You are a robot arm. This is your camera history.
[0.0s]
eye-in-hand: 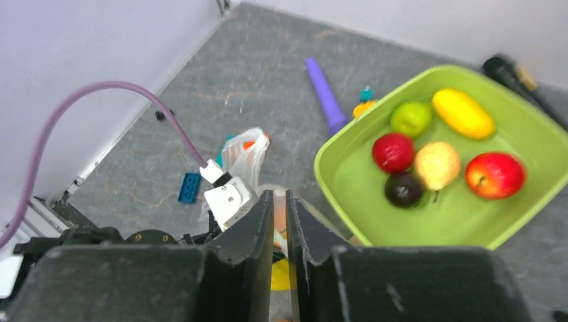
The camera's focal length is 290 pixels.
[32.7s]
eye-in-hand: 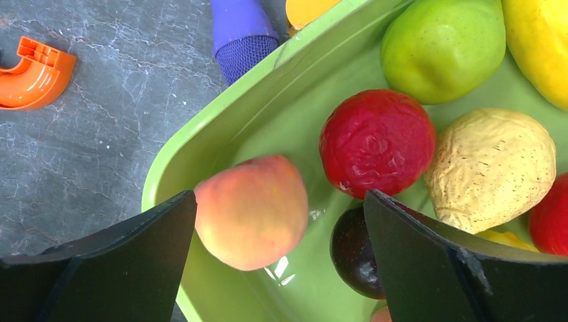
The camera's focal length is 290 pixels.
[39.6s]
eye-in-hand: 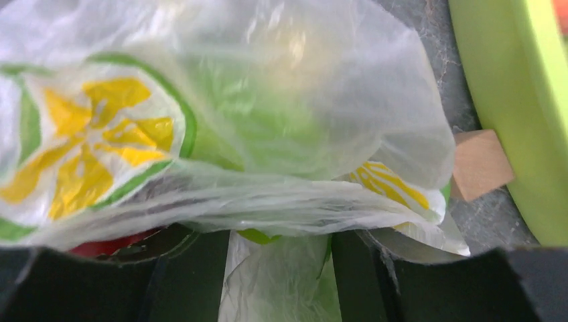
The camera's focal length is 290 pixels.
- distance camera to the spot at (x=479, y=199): 18.3cm
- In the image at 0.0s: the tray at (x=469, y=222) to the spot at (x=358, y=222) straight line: 18.1cm
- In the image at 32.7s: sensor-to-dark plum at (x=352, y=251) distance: 19.0cm
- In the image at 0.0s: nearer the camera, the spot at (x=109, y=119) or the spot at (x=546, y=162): the spot at (x=546, y=162)
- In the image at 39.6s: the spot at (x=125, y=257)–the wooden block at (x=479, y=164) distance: 16.6cm
